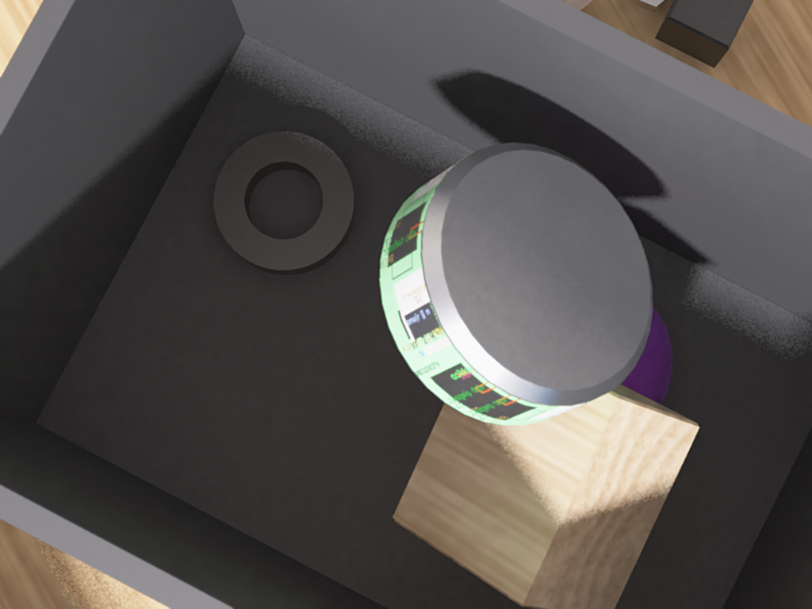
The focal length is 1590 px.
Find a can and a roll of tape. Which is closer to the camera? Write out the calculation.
Can: at (516, 285), depth ≈ 47.9 cm
Roll of tape: at (268, 162), depth ≈ 64.6 cm
Depths: 47.9 < 64.6
Closer to the camera: can
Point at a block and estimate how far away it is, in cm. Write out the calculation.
Pixel: (549, 496)
Opposite edges: (432, 430), (649, 531)
Apparent span = √((649 − 432)² + (531 − 430)²) = 239 px
Physical span ≈ 8.3 cm
Depth = focal length × physical span ÷ apparent span = 1590 × 8.3 ÷ 239 = 55.2 cm
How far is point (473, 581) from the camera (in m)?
0.65
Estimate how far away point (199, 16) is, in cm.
58.6
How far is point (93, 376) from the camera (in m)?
0.66
